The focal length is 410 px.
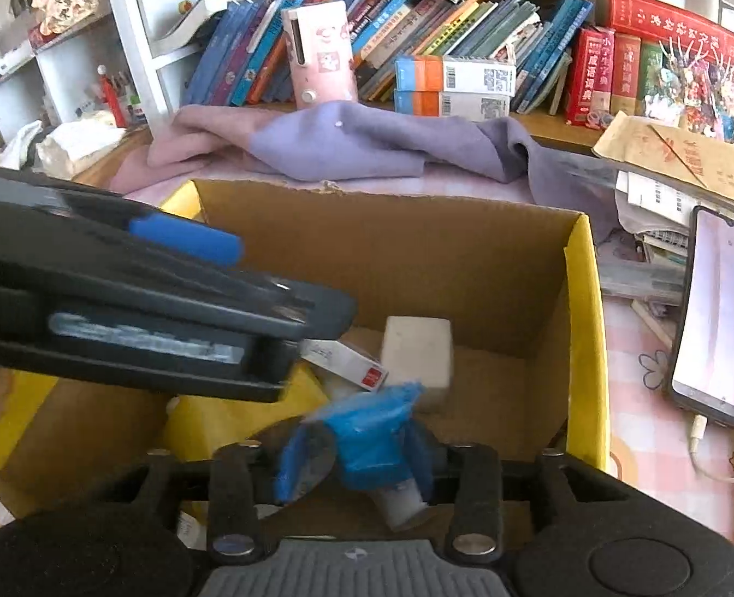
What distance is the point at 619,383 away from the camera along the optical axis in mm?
243

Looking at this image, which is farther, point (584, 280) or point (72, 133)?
point (72, 133)

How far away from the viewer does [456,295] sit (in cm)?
24.2

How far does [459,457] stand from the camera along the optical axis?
92 mm

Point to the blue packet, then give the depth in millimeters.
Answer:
(372, 435), 132 millimeters

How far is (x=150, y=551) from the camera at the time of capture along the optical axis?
4.5 centimetres

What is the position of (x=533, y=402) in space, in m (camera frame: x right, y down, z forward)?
(0.096, 0.058, 0.214)

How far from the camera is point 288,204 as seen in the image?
23.6 centimetres

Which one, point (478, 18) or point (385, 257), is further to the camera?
point (478, 18)

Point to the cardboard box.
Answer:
(580, 315)

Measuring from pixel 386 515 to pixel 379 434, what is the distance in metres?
0.079

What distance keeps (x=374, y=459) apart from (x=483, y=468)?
5.4 centimetres

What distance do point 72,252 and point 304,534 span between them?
0.612ft

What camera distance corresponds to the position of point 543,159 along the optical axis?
0.389 metres

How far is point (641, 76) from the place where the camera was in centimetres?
42.7

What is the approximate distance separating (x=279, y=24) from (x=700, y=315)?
2.046 ft

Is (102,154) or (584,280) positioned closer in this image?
(584,280)

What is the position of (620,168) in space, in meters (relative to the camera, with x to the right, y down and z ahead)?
(0.223, -0.118, 0.297)

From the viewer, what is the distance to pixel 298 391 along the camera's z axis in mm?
171
